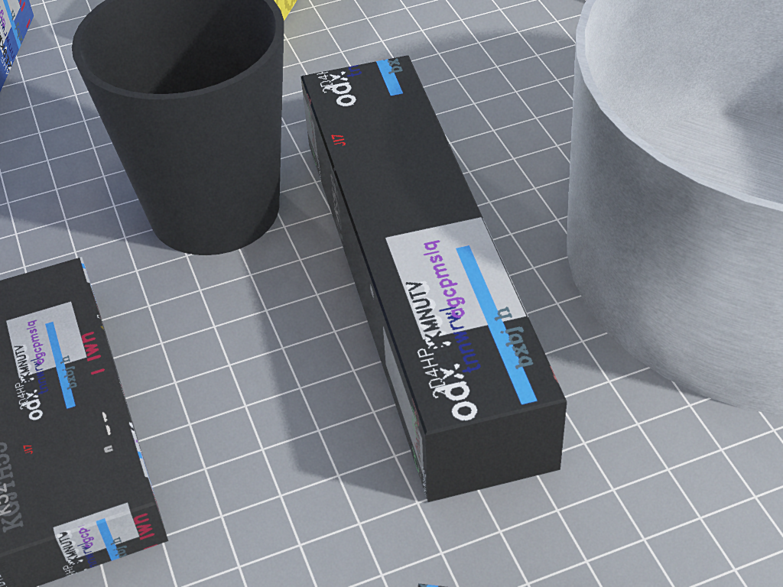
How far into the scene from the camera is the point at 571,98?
1.788ft

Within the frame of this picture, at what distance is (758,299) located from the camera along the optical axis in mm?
384

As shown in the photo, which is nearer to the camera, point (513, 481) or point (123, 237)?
point (513, 481)

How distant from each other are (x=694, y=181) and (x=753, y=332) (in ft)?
0.200

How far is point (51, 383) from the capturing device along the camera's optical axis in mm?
416

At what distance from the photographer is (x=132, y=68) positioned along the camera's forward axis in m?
0.477

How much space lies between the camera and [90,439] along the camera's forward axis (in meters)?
0.399

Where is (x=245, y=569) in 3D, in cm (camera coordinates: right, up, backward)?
(-4.7, -8.8, -39.0)

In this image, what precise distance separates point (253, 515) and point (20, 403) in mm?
88

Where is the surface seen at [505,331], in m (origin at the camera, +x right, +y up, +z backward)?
(0.038, -0.012, -0.402)

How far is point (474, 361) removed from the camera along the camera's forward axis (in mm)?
394

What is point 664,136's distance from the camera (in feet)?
1.702

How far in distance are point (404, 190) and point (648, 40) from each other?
0.119m

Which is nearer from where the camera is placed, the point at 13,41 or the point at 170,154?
the point at 170,154

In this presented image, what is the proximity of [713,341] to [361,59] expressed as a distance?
24.1 cm

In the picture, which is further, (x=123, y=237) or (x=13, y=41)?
(x=13, y=41)

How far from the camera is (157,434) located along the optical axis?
0.428 m

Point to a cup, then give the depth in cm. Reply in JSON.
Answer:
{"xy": [196, 137], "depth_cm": 43.3}
